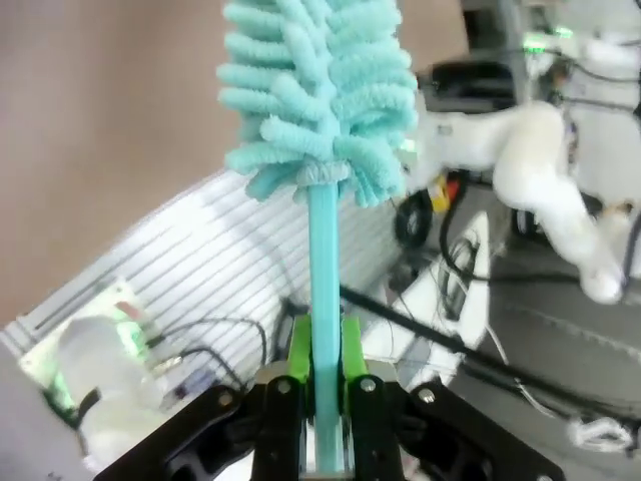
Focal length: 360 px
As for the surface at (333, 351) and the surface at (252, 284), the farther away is the surface at (252, 284).
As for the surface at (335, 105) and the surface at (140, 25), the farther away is the surface at (140, 25).
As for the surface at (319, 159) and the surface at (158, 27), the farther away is the surface at (158, 27).
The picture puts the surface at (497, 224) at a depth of 2.970 metres.
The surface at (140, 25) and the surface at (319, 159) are 0.372 metres apart.
